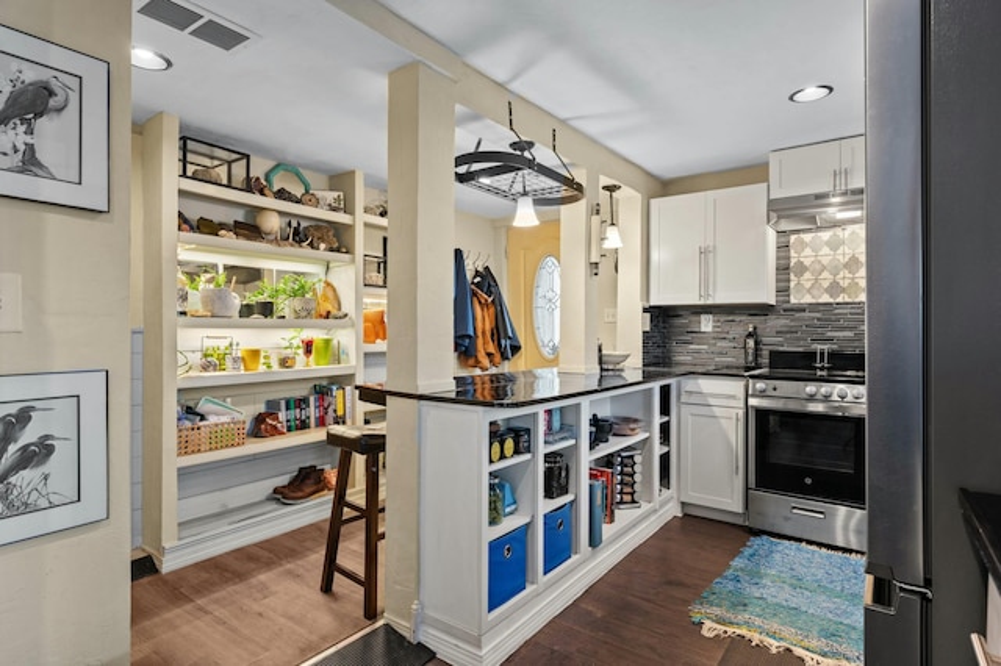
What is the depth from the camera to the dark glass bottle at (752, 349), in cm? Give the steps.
Opposite edges: (751, 324), (751, 369)
Physical size across the line of sight ≈ 32.5 cm
Size in pixels = 369 − 324 = 45 px
Focal length ≈ 550 px
Depth = focal length × physical size / size in pixels = 550 × 32.5 / 45 = 397.2 cm
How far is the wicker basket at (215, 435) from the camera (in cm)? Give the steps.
Opposite edges: (176, 441), (246, 431)
Physical size across the line of sight ≈ 39.6 cm
Size in pixels = √((246 − 176)² + (441 − 431)²) = 71 px
Depth = focal length × physical size / size in pixels = 550 × 39.6 / 71 = 306.8 cm
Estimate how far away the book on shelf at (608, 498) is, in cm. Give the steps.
Opposite edges: (592, 466), (611, 523)
Physical size across the line of sight ≈ 32.5 cm
Size in pixels = √((611 − 592)² + (523 − 466)²) = 60 px
Depth = focal length × physical size / size in pixels = 550 × 32.5 / 60 = 297.9 cm
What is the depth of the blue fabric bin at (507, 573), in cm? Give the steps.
Opposite edges: (525, 524), (489, 612)
Physical size across the line of sight ≈ 36.8 cm
Size in pixels = √((525 − 489)² + (612 − 524)²) = 95 px
Depth = focal length × physical size / size in pixels = 550 × 36.8 / 95 = 213.1 cm
